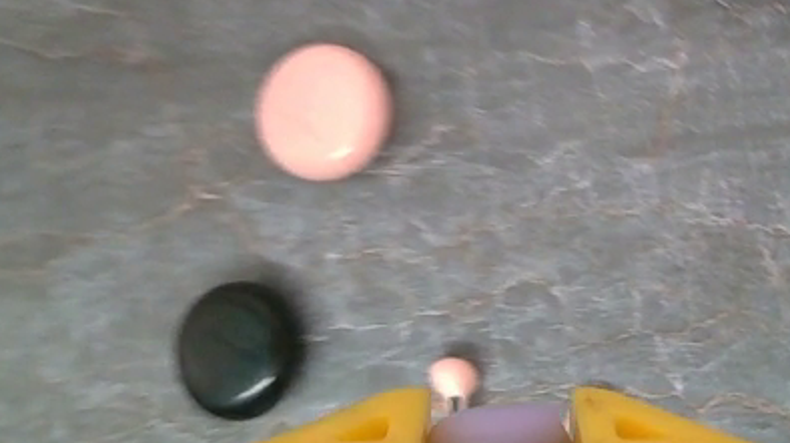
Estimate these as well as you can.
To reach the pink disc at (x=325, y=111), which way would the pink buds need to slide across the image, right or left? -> left
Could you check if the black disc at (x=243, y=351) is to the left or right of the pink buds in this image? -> left
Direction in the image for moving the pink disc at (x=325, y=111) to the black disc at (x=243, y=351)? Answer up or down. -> down
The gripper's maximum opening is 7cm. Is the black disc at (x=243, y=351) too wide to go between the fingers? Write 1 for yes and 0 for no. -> 0
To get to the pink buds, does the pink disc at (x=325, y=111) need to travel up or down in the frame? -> down
